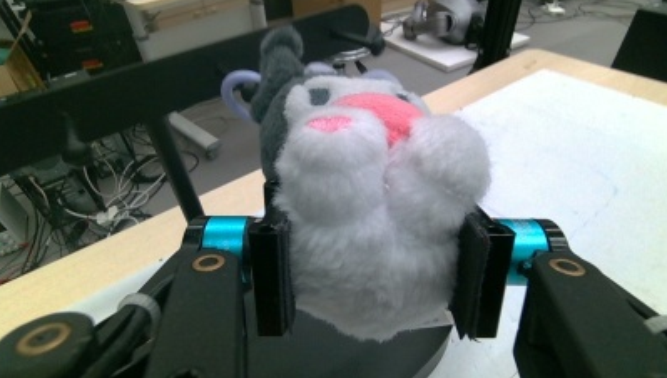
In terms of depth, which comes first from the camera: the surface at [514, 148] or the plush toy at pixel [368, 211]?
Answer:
the plush toy at pixel [368, 211]
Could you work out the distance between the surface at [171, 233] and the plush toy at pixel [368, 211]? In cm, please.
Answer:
33.8 cm
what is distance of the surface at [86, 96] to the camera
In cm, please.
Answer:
14.5 cm
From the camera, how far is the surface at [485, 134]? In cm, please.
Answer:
43.7 cm
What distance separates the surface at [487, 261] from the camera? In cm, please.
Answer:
7.8 cm
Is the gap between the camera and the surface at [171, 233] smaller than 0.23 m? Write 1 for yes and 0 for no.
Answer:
0
